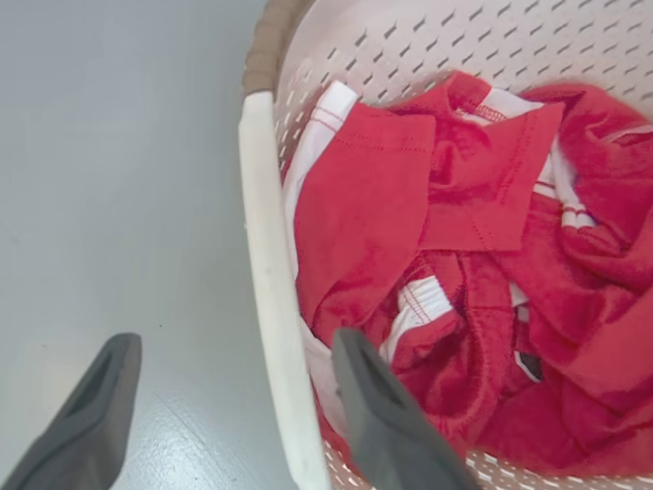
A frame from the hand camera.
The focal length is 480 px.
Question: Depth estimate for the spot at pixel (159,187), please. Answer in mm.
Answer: 245

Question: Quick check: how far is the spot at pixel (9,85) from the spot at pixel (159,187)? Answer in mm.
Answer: 90

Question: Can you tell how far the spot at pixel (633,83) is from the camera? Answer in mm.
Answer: 284

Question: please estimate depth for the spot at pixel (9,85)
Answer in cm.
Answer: 22.9

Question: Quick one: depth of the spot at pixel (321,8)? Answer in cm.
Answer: 18.4

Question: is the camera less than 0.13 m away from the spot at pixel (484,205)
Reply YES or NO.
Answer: NO

